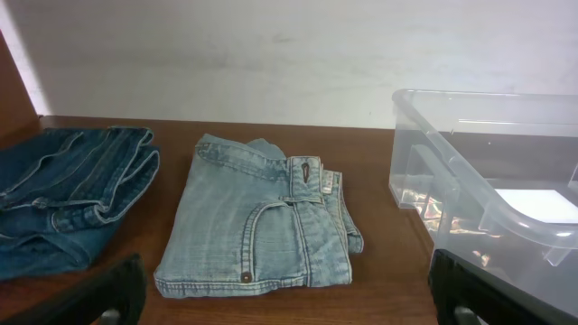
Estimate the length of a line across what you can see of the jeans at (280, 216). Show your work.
Actual size ≈ 19.4 cm
Edges: (176, 216), (349, 216)
Size in pixels = 349 − 176 = 173 px
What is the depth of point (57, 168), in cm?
36.6
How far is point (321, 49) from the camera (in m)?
0.558
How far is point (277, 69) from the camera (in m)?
0.581
